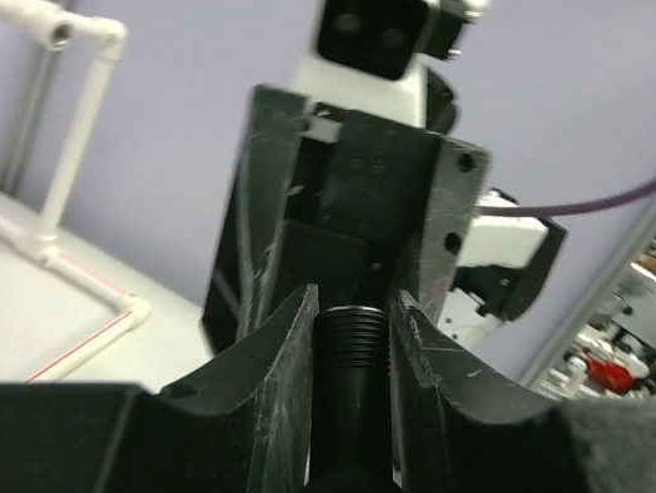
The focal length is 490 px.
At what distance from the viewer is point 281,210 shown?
0.172 m

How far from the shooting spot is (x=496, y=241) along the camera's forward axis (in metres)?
0.439

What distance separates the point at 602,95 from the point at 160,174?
75.7cm

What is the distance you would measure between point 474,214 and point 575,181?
682mm

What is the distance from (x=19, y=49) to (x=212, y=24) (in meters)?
0.329

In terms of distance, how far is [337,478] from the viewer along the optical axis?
0.092m

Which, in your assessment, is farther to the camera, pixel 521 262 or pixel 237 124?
pixel 237 124

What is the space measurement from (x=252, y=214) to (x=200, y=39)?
0.757 m

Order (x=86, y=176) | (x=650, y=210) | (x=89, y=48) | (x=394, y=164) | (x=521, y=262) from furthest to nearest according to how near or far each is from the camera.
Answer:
1. (x=86, y=176)
2. (x=89, y=48)
3. (x=650, y=210)
4. (x=521, y=262)
5. (x=394, y=164)

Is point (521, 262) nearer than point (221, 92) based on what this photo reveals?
Yes

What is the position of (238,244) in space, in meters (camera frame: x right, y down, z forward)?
(-0.034, -0.001, 0.188)

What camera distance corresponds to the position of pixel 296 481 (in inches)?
3.87

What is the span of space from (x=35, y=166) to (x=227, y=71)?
437 millimetres

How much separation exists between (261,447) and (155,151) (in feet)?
2.950

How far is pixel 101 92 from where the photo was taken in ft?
2.274

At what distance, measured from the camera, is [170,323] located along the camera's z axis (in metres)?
0.819

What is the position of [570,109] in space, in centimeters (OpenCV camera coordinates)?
(38.1, -21.5, 74.2)

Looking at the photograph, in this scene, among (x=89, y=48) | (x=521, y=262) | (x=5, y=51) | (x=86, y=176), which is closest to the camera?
(x=521, y=262)

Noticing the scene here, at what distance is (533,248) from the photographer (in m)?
0.467

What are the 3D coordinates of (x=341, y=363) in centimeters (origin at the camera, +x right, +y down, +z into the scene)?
(0.3, 2.9, 11.9)

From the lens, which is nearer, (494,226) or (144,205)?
(494,226)

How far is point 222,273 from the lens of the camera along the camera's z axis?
195 millimetres

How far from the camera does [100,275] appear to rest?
83.7 centimetres
